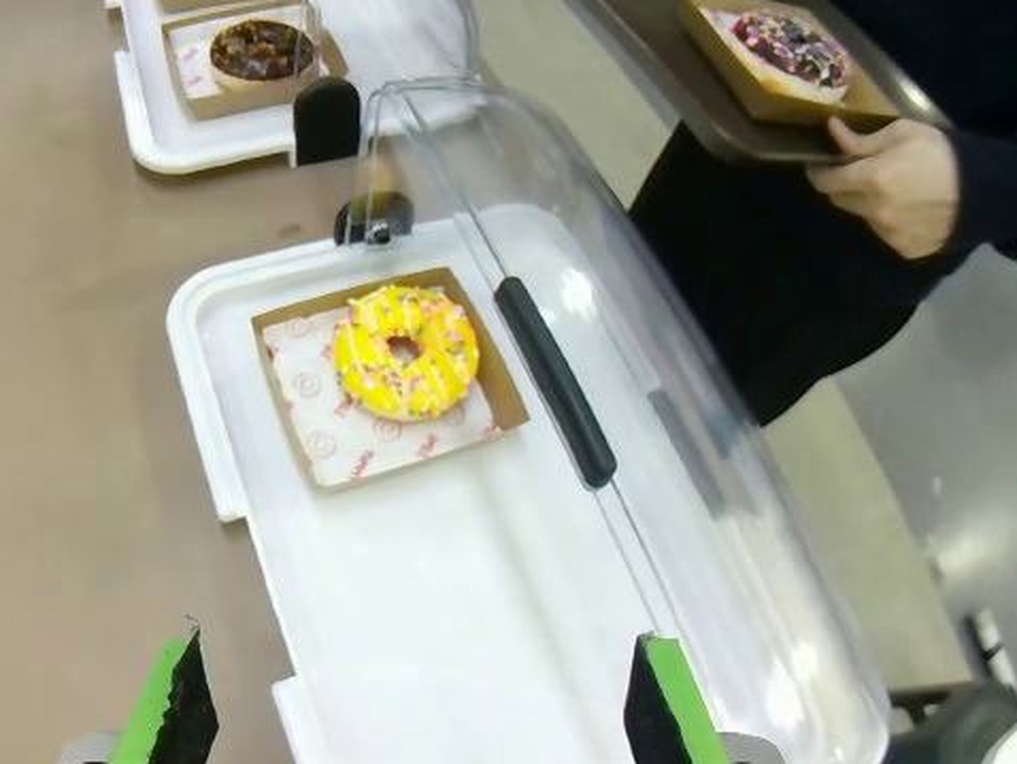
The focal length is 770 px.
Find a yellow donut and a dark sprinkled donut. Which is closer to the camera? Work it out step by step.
Yellow donut: pixel (405, 388), depth ≈ 48.0 cm
Dark sprinkled donut: pixel (777, 37), depth ≈ 42.1 cm
Comparison: 42.1 < 48.0
Closer: dark sprinkled donut
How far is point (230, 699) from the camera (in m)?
0.42
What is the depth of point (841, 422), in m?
1.61
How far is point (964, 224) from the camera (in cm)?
36.4
